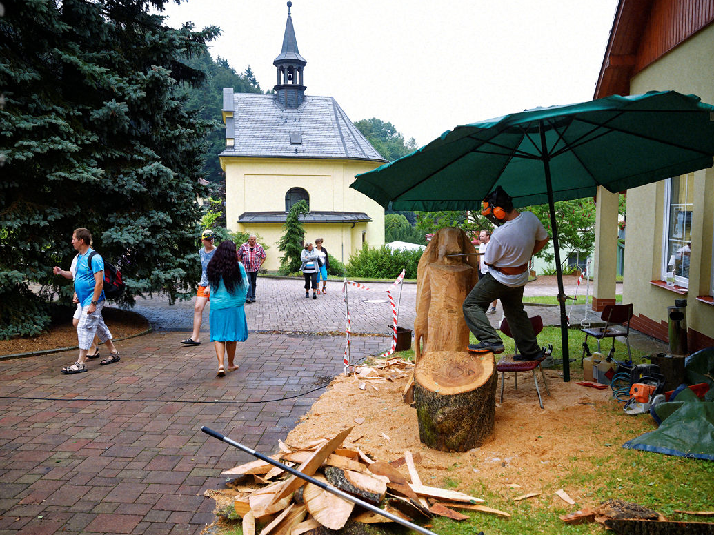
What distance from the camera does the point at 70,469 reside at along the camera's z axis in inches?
185

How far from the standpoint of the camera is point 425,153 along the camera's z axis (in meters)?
5.87

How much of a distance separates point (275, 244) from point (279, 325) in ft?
77.9

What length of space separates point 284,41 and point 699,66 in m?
35.3

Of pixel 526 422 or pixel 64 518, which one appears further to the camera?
pixel 526 422

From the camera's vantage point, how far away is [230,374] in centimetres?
779

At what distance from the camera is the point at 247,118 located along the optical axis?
3807 centimetres

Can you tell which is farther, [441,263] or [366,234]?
[366,234]

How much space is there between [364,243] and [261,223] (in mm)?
6521

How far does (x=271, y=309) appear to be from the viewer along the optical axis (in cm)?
1459

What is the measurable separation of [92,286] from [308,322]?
17.3 feet

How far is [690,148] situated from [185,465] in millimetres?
5734

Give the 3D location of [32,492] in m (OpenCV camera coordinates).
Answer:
(-2.43, 1.69, 4.27)

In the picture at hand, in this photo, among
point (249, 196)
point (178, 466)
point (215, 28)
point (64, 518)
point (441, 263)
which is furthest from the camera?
point (249, 196)

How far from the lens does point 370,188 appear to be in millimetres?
6859

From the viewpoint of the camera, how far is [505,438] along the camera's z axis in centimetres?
494

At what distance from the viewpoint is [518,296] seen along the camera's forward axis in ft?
19.1

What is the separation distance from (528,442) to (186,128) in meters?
9.76

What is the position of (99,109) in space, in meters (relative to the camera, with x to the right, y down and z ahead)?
(-4.70, -2.89, 10.39)

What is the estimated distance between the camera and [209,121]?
12079mm

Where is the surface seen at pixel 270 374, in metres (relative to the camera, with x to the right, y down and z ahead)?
(-1.19, 1.48, 7.80)

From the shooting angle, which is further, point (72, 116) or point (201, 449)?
point (72, 116)

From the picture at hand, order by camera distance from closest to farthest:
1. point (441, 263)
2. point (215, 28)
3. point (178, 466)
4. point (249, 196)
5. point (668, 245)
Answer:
point (178, 466) < point (441, 263) < point (668, 245) < point (215, 28) < point (249, 196)
